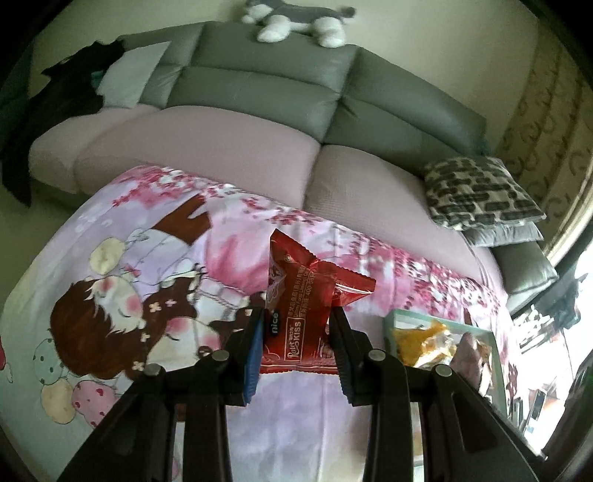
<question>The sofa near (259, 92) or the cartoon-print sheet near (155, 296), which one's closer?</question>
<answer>cartoon-print sheet</answer>
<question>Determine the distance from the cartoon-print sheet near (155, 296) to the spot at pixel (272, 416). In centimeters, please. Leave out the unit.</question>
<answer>19.1</answer>
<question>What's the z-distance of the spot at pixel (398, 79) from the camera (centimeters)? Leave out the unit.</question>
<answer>70.6</answer>
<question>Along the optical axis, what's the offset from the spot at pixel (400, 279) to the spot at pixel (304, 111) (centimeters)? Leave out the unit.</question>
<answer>41.2</answer>
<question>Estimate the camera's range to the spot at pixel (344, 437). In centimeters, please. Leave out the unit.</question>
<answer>19.0</answer>
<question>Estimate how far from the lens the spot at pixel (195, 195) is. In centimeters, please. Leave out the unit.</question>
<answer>36.3</answer>
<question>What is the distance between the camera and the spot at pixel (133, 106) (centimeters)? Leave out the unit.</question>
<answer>67.4</answer>
